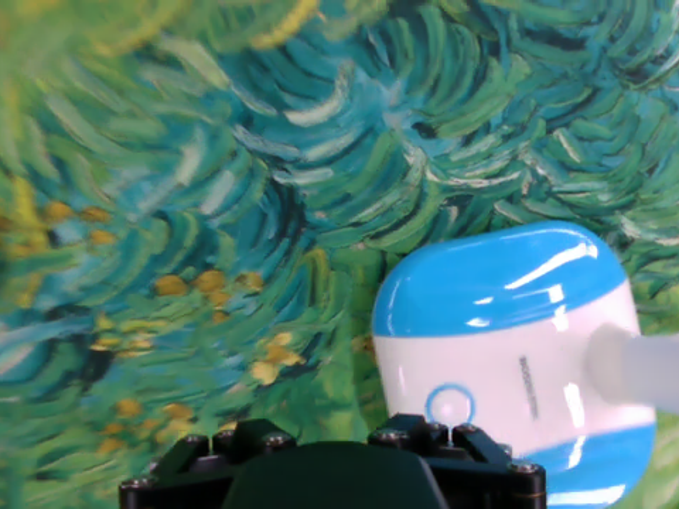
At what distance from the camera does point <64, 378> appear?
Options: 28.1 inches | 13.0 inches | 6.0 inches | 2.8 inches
13.0 inches
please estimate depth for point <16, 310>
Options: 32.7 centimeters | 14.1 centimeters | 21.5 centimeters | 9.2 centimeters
32.7 centimeters
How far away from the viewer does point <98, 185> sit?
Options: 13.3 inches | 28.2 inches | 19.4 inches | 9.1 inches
13.3 inches
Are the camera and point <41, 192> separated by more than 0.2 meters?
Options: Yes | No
Yes
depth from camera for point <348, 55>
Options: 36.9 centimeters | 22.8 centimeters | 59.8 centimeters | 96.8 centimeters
36.9 centimeters
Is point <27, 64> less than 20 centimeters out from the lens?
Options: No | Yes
No
